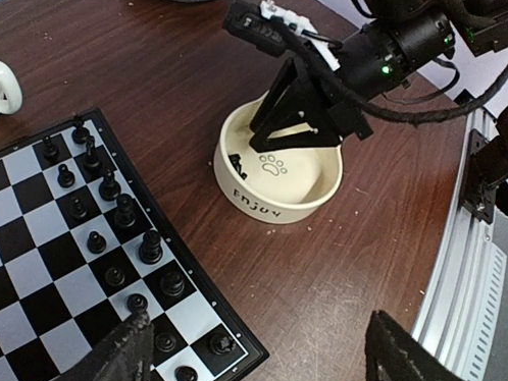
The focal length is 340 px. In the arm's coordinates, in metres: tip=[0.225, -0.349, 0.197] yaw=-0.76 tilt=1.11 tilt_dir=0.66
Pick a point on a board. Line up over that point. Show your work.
Board: at (21, 300)
Where the gripper would land: (193, 357)
Offset right in the image ≈ -0.136 m
Offset up in the image ≈ 0.018 m
Image right, in the arm's axes = (cos(yaw), sin(yaw)) = (cos(-0.76), sin(-0.76)) = (0.725, -0.689)
Image up, in the arm's axes = (-sin(yaw), cos(yaw)) = (0.689, 0.725)
Move = offset right · image right + offset up · image up = -0.136 · (0.725, -0.689) + 0.018 · (0.689, 0.725) = (-0.086, 0.107) m
Target = tip + move = (0.225, -0.349) + (-0.086, 0.107) = (0.139, -0.242) m
Length of the move = √((-0.086)² + 0.107²) = 0.137 m
Lined up before the move (within 0.02 m)? 0.137 ≥ 0.02, so no
